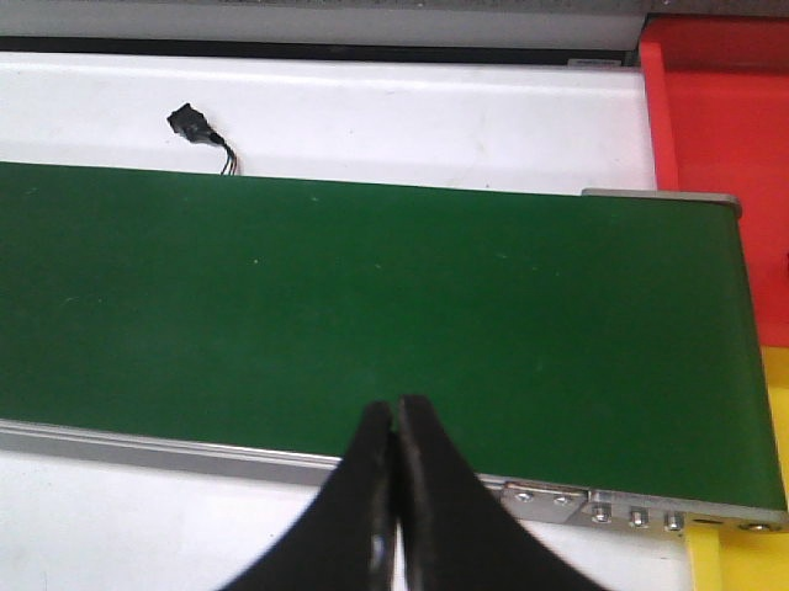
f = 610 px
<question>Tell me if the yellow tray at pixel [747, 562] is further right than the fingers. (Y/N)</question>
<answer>Y</answer>
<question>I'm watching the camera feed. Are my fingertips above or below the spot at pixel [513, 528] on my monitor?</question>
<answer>above</answer>
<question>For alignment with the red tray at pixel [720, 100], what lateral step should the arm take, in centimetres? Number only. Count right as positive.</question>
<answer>+22.4</answer>
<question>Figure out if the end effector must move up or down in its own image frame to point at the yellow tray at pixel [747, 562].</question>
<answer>down</answer>
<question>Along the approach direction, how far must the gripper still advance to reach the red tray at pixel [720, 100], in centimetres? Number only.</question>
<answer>34.8</answer>
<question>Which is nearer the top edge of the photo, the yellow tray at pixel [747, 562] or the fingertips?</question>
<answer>the fingertips</answer>
